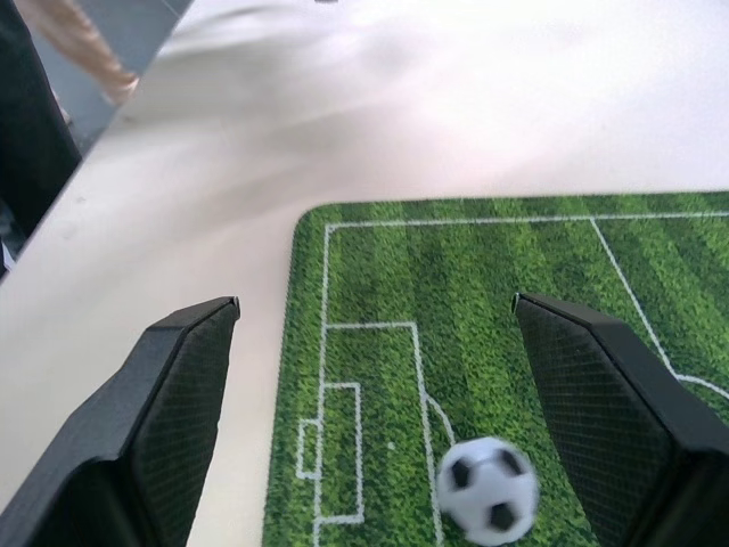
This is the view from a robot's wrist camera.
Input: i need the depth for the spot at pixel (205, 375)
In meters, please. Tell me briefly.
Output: Roughly 0.080m.
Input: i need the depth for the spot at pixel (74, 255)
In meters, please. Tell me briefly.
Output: Roughly 0.174m.
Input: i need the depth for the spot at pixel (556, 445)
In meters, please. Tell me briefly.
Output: Roughly 0.086m.
